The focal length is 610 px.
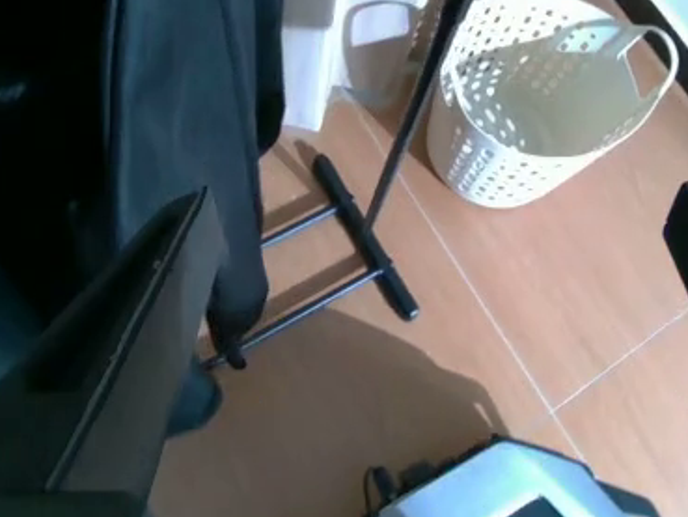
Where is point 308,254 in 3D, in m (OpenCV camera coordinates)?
(-0.072, -0.009, 1.306)

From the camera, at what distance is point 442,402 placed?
4.003 feet

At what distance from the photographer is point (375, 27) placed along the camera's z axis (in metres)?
1.17

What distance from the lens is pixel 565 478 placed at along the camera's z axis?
0.96 m

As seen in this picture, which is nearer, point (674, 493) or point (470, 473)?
point (470, 473)

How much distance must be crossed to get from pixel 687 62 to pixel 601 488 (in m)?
1.11

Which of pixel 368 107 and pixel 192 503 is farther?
pixel 368 107

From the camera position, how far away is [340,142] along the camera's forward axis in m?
1.38

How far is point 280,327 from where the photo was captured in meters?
1.24

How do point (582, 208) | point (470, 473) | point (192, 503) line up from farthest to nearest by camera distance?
point (582, 208) → point (192, 503) → point (470, 473)

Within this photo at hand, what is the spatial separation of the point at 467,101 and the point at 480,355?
60.3cm

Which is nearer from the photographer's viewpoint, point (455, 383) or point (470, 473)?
point (470, 473)

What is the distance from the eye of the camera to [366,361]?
4.059 ft

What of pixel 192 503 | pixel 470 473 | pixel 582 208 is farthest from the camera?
pixel 582 208

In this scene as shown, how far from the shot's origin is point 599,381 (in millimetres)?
1260

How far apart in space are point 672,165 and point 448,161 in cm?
62.9

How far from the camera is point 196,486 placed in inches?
45.32

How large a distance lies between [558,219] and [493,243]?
0.573ft

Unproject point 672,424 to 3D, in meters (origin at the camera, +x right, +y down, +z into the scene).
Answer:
(0.701, 0.356, 1.247)

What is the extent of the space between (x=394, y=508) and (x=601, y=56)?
971 millimetres

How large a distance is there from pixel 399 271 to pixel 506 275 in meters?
0.23

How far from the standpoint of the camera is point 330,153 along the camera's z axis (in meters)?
1.37

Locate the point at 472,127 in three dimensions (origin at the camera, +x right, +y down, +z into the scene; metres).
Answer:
(0.229, -0.232, 1.056)
